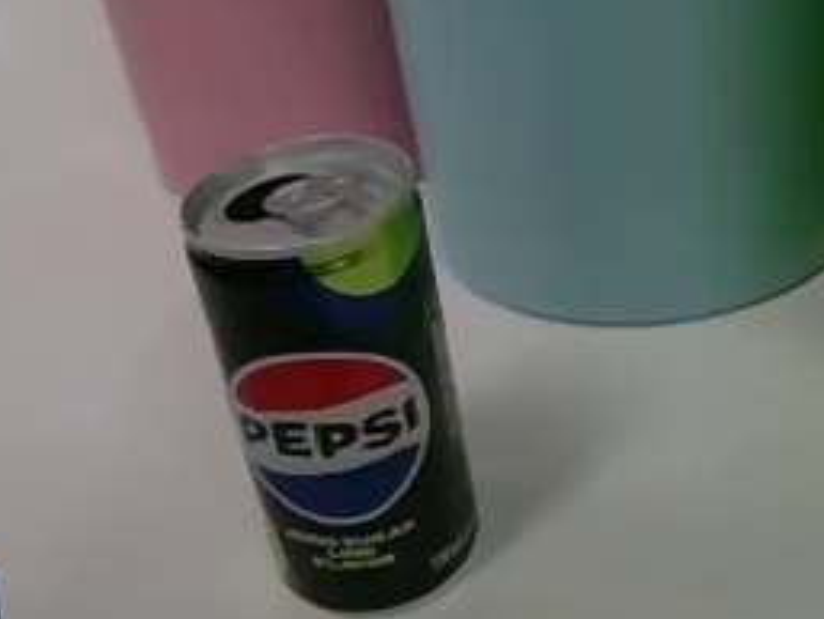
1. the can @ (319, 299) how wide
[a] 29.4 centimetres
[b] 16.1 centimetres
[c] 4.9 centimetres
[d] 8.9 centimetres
c
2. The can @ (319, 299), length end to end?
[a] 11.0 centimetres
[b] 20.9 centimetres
a
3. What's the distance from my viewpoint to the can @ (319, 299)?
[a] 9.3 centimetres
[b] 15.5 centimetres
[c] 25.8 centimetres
c
